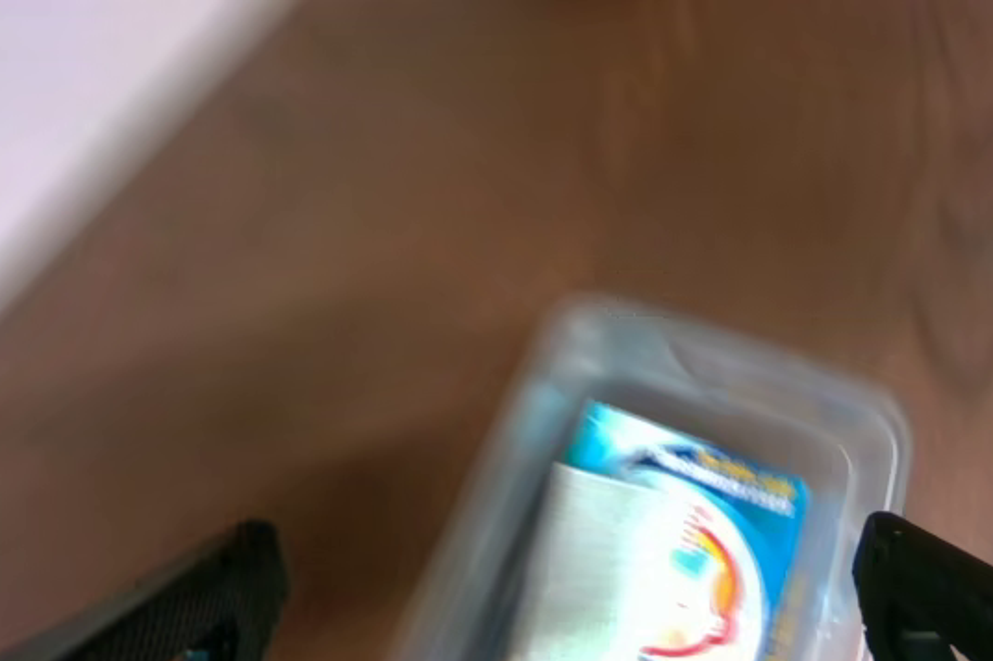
The container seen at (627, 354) lies roughly 9.9 inches from the fingertips.
